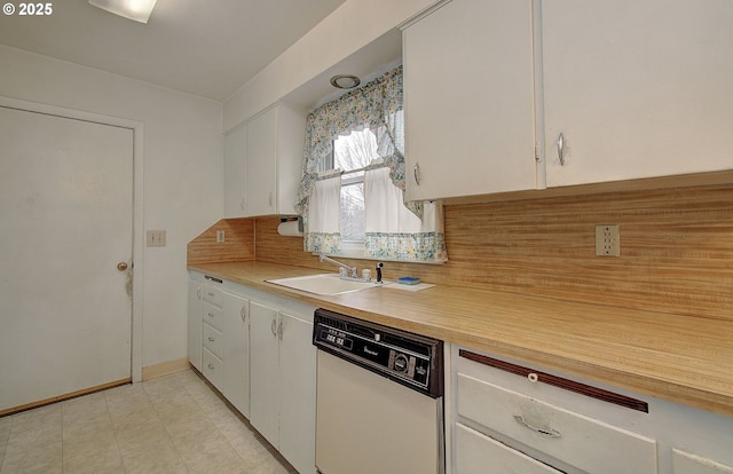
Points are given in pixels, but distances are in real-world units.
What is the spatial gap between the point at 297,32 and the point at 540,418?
225 cm

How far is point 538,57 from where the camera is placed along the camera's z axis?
103cm

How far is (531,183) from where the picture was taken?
3.47ft

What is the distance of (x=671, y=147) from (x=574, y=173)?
22 cm

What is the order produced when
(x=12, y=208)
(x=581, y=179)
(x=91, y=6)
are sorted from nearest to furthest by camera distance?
1. (x=581, y=179)
2. (x=91, y=6)
3. (x=12, y=208)

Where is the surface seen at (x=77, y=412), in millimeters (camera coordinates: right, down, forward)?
(-1939, 1179, 2143)

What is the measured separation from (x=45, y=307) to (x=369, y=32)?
2.80 m

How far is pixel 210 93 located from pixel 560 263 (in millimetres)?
3005

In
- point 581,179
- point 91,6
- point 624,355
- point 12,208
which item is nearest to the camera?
point 624,355

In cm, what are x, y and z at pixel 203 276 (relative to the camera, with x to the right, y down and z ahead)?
(-130, 31, 254)

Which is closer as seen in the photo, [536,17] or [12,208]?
[536,17]

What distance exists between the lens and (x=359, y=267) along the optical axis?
7.07 feet

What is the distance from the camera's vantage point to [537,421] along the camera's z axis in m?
0.76

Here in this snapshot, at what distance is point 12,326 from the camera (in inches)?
84.4

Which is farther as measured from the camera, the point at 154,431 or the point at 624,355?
the point at 154,431

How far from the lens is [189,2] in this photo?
1.71 m

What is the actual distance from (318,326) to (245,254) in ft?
6.97

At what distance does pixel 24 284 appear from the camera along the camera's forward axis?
2.18m

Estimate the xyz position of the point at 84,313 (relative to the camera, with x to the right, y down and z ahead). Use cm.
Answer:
(-209, 57, 237)

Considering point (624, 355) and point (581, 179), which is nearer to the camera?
point (624, 355)

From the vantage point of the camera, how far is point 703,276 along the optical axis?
1.01 meters

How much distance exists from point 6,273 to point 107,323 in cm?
67

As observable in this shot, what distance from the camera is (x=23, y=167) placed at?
2.18 meters
